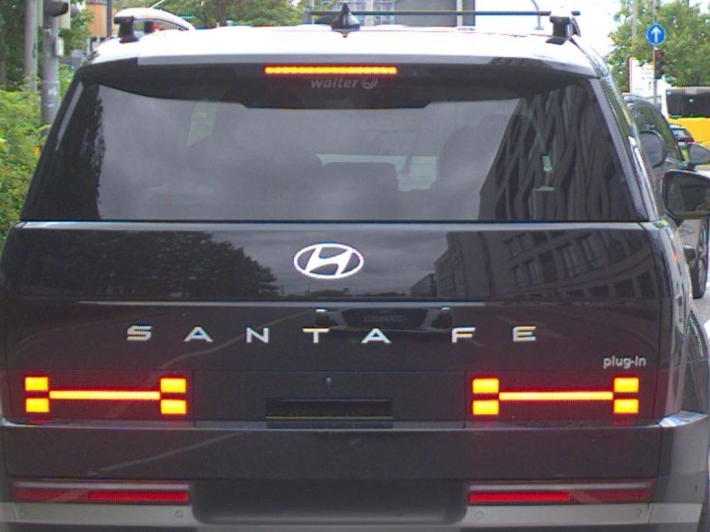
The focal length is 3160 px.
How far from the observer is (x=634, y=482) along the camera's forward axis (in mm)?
7362

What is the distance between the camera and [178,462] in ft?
24.1

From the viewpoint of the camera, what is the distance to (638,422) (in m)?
7.45

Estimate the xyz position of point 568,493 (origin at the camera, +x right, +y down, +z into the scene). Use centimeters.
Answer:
(49, 52, 730)

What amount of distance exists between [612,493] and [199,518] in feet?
3.16

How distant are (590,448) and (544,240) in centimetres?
49

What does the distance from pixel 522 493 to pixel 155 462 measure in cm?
85

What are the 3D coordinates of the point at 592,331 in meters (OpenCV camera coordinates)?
(0.56, 0.15, 7.45)

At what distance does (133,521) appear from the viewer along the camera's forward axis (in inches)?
292

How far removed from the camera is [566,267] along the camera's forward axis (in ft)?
24.2

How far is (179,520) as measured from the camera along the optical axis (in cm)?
740

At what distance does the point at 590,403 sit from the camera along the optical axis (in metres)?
7.32

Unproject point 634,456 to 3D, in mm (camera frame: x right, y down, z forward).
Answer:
(652, 444, 7379)

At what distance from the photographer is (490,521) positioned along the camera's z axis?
7241 mm

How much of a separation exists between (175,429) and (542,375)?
86 centimetres

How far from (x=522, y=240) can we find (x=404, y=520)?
2.32 feet

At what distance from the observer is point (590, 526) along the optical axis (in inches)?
289
